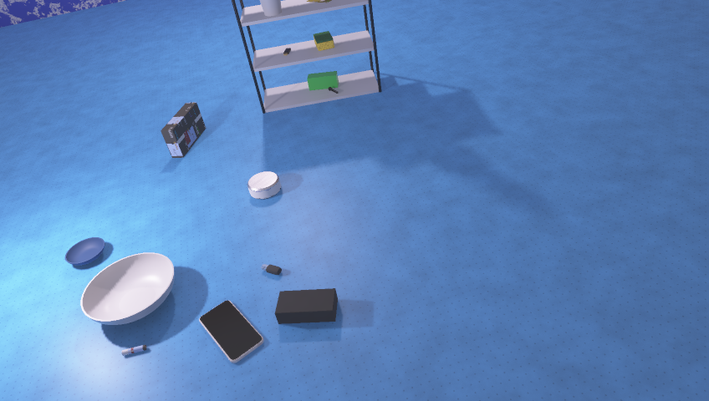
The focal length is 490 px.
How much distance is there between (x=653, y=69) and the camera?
1551mm

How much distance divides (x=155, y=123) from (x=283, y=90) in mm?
465

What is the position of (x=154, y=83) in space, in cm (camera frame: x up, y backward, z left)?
(48.9, -205.7, 83.3)

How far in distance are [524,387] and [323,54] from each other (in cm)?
119.2

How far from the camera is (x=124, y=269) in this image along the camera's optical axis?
1.098 metres

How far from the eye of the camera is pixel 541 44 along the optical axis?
1.822 m

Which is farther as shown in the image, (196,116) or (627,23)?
(627,23)

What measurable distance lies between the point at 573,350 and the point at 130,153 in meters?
1.393

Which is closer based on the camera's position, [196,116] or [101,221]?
[101,221]

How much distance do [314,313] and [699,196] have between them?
0.862m

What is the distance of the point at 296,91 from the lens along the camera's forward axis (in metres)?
1.770

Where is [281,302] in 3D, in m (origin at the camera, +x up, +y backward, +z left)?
(-0.197, -0.950, 0.141)

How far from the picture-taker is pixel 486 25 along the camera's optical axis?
2.054m

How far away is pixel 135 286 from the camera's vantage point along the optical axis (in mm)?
1086

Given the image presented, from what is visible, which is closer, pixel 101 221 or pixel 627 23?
pixel 101 221

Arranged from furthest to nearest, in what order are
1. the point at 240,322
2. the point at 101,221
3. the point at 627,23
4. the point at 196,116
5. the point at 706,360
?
the point at 627,23
the point at 196,116
the point at 101,221
the point at 240,322
the point at 706,360

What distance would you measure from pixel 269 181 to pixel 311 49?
1.971 feet

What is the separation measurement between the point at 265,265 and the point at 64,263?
51.9 centimetres

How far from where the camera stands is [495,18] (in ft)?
6.894

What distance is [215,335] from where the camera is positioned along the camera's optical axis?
94.1 cm

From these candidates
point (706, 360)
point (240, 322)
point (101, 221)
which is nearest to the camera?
point (706, 360)

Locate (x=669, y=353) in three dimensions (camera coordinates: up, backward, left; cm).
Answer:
(-24.6, -79.3, -50.5)

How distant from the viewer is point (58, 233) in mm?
1293
